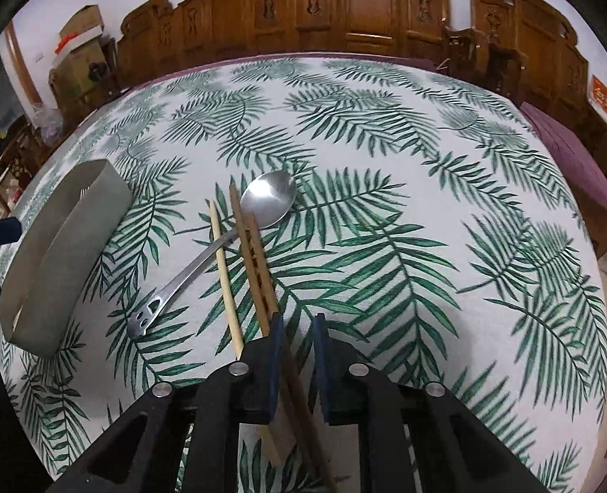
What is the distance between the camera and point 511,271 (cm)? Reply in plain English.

About 13.7 cm.

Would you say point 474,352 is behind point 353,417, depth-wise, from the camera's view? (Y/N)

Y

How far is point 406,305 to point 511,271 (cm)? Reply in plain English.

approx 9.7 cm

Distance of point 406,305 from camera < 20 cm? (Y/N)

Y

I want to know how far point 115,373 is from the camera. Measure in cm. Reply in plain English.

Roughly 12.1 cm from the viewpoint.

